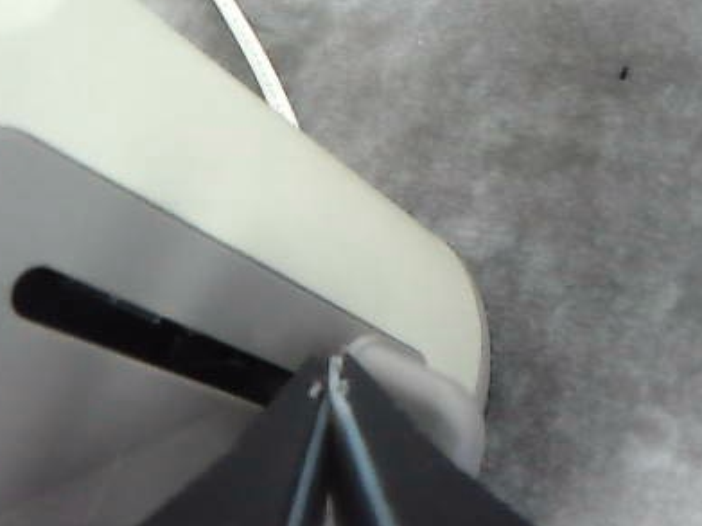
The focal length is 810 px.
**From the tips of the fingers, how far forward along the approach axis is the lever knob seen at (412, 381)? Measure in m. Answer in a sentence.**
Along the tool axis, the lever knob seen at (412, 381) sits beyond the tool tip by 0.025 m.

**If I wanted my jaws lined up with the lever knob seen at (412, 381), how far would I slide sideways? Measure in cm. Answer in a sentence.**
Compared with the fingertips, the lever knob seen at (412, 381) sits off to the side by 1.4 cm right.

